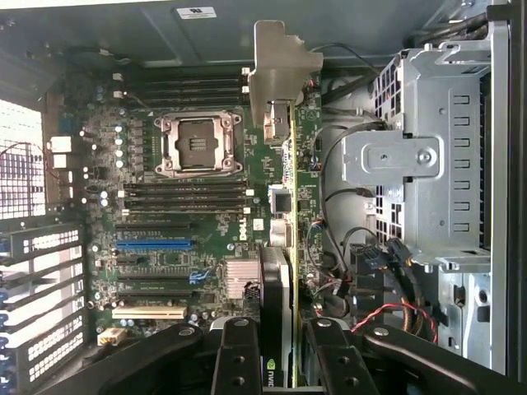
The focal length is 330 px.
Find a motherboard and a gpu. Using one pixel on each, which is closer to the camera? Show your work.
Motherboard: at (198, 206), depth ≈ 38.0 cm
Gpu: at (280, 288), depth ≈ 12.4 cm
Depths: 12.4 < 38.0
Answer: gpu
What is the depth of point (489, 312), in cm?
23.3
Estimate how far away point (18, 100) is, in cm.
31.7
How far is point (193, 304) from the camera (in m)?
0.386
